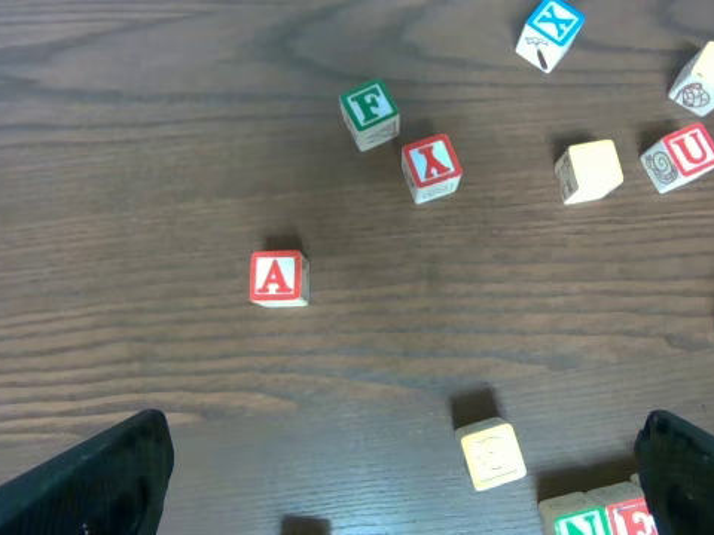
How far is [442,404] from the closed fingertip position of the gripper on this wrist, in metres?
0.218

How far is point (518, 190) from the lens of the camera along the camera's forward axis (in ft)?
1.065

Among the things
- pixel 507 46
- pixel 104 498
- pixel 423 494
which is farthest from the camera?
pixel 507 46

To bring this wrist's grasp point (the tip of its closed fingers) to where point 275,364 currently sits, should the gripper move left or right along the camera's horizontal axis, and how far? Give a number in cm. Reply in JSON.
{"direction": "left", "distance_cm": 5.9}

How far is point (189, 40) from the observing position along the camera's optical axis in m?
0.367

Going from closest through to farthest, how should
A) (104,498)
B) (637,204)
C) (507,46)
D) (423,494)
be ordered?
(104,498) < (423,494) < (637,204) < (507,46)

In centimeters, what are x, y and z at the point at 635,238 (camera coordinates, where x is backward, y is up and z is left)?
(-31.1, 2.0, -19.0)

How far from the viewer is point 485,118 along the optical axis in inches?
13.27

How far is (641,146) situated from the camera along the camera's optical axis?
1.062 feet

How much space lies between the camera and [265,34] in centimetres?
36.3

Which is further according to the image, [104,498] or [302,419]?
[302,419]

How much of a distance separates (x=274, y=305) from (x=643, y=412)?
0.805ft

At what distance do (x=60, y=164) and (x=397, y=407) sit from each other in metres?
0.287

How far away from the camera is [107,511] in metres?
0.084

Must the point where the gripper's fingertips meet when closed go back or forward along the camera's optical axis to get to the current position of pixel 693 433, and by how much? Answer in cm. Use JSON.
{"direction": "back", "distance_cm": 2.0}

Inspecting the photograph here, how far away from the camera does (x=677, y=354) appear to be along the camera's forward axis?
0.967 feet

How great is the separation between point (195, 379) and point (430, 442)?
0.154 meters

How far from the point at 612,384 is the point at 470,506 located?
0.387 feet

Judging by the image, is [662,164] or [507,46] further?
[507,46]

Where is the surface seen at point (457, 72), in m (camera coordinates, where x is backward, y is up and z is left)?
(-0.346, 0.142, -0.073)

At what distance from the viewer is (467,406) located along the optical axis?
30.0cm

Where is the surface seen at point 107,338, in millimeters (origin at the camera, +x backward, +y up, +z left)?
(-328, -46, 161)

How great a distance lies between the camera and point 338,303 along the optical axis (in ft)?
1.048

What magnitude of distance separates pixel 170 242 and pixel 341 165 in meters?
0.127

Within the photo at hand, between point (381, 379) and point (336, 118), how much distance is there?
0.184m

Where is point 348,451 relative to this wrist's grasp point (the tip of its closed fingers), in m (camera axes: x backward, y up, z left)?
(-0.206, -0.080, 0.012)

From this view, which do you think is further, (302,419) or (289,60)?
(289,60)
